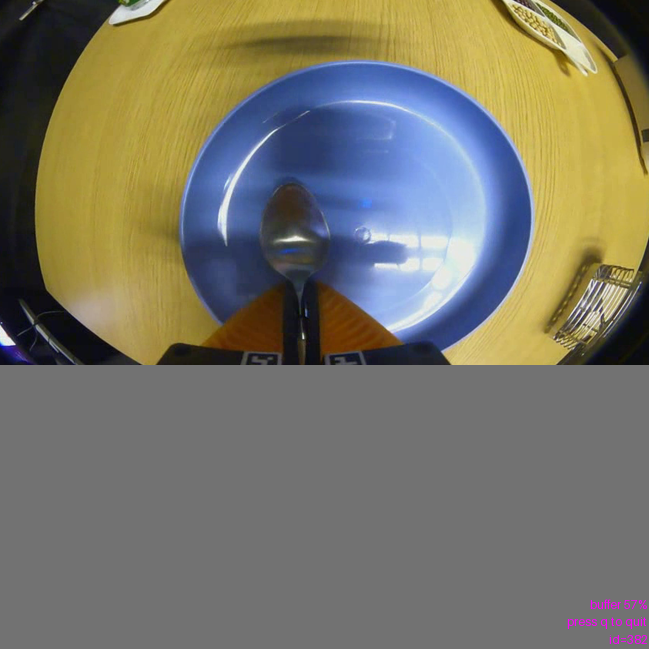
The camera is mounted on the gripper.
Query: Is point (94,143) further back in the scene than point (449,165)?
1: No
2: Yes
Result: 2: Yes
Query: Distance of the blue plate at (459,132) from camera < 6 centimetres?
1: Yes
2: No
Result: 2: No
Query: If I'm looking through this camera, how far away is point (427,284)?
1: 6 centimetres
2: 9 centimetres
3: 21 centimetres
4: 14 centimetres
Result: 4: 14 centimetres
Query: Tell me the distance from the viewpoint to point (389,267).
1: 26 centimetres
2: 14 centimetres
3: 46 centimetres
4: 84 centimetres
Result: 2: 14 centimetres
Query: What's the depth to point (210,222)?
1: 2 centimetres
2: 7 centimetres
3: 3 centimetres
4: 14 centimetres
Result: 4: 14 centimetres
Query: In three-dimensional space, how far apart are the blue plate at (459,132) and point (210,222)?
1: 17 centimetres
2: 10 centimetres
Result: 1: 17 centimetres
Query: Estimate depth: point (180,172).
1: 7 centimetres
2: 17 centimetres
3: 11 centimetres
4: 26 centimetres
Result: 2: 17 centimetres
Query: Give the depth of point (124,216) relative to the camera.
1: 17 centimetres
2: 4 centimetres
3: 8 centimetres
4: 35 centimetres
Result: 1: 17 centimetres
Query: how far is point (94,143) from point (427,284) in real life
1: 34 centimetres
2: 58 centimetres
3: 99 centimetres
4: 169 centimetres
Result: 1: 34 centimetres
